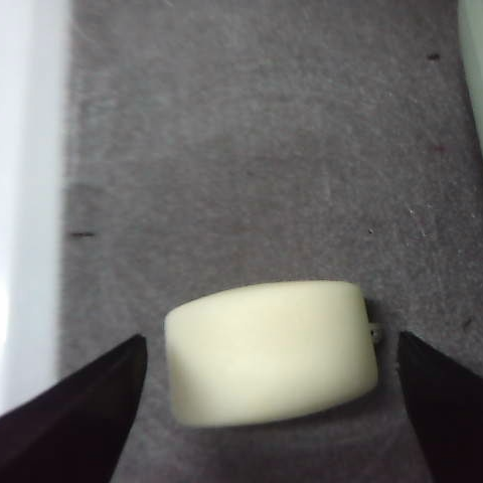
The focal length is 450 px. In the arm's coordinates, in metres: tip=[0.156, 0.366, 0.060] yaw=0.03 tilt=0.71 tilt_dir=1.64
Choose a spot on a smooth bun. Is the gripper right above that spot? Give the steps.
Smooth bun: pixel (271, 350)
Spot straight below the gripper: (275, 348)
Gap right in the image ≈ -0.001 m
Gap up in the image ≈ -0.001 m
Image right, in the arm's axes = (cos(yaw), sin(yaw)) = (cos(0.03), sin(0.03)) = (1.000, 0.030)
Image up, in the arm's axes = (-sin(yaw), cos(yaw)) = (-0.030, 1.000)
Move = gap right × image right + gap up × image up = -0.001 × (1.000, 0.030) + (-0.001) × (-0.030, 1.000) = (-0.001, -0.001) m
Target = tip + move = (0.156, 0.366) + (-0.001, -0.001) = (0.155, 0.365) m
Distance to move = √((-0.001)² + (-0.001)²) = 0.001 m
Lined up (within 0.02 m)? 0.001 < 0.02, so yes
